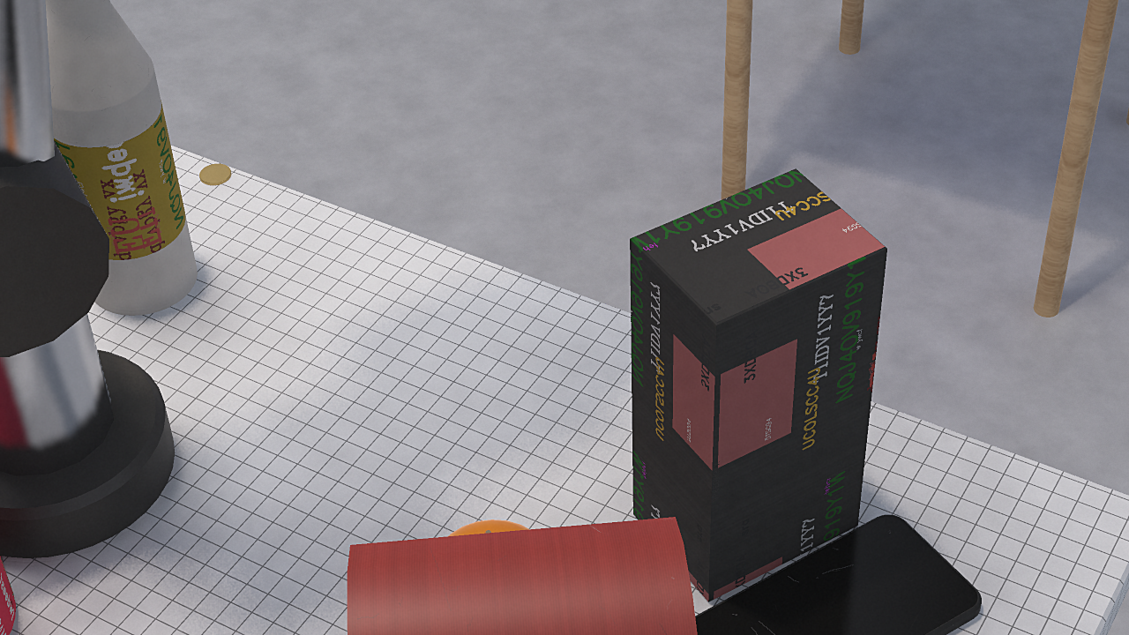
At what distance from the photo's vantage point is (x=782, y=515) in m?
0.880

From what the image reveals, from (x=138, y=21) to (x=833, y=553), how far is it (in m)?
1.935

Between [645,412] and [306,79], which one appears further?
[306,79]

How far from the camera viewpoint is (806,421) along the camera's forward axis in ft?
2.775

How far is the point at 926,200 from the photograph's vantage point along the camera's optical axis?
2292 mm

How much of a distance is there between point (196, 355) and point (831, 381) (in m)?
0.363

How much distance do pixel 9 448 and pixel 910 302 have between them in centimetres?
141.8

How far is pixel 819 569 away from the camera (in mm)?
892

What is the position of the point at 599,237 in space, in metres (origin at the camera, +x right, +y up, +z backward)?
(0.041, 0.094, -2.261)

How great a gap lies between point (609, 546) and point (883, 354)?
169.3 cm

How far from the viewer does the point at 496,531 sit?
33.51 inches

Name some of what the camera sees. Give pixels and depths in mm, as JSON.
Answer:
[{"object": "box", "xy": [753, 376], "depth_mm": 805}]

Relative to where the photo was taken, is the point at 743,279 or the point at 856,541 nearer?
the point at 743,279

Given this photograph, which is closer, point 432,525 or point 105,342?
point 432,525

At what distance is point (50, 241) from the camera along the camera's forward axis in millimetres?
818

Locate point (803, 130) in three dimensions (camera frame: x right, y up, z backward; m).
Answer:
(0.298, 0.233, -2.401)

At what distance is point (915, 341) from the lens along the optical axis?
211.4 cm

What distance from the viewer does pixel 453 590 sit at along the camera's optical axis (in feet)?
1.417
